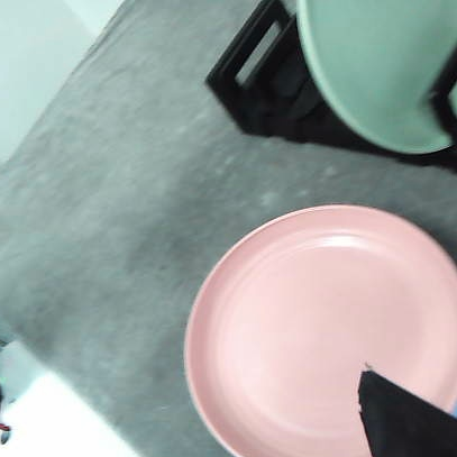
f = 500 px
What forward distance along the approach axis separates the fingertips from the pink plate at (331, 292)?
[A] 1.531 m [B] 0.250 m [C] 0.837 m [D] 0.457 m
B
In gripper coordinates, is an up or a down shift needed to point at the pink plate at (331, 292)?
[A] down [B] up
A
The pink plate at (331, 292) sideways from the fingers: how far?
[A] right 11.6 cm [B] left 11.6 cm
A
